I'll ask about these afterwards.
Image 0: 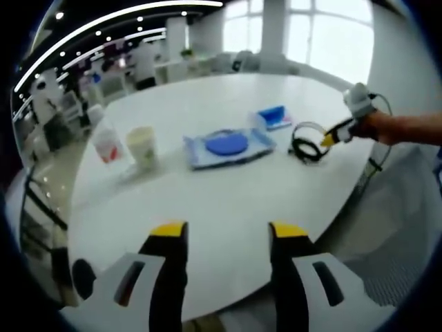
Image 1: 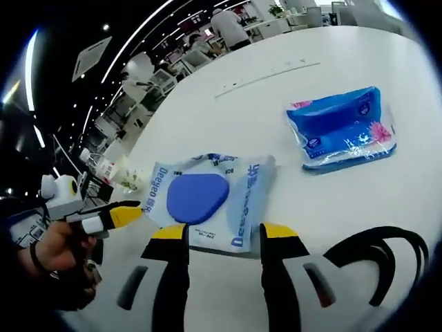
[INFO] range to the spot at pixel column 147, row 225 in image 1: 223 mm
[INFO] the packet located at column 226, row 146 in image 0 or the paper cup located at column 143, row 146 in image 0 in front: the paper cup
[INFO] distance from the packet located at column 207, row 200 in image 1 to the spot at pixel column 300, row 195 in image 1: 105 mm
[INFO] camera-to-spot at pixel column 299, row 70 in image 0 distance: 2082 mm
